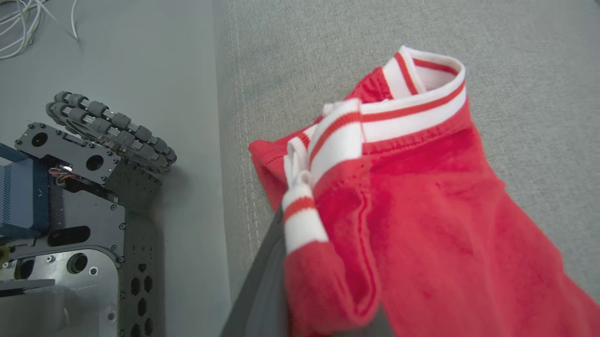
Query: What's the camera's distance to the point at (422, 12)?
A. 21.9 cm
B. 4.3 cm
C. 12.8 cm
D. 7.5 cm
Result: A
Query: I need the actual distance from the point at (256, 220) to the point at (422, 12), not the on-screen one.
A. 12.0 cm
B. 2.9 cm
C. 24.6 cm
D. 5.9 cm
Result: C
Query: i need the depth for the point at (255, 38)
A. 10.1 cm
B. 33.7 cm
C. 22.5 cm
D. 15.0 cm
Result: C
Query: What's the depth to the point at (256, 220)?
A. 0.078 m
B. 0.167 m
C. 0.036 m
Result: B
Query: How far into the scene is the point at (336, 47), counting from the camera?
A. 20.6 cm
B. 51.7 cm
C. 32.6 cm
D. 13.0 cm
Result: A
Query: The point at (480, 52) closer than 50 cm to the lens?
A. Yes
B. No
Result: A
